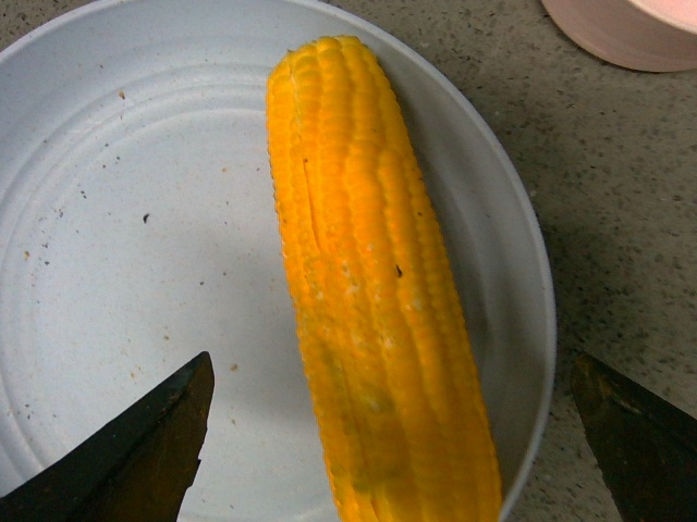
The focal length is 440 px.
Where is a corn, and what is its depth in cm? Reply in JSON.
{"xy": [390, 370], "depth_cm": 10.9}
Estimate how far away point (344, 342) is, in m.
0.112
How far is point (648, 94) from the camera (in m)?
0.157
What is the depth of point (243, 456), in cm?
15.9
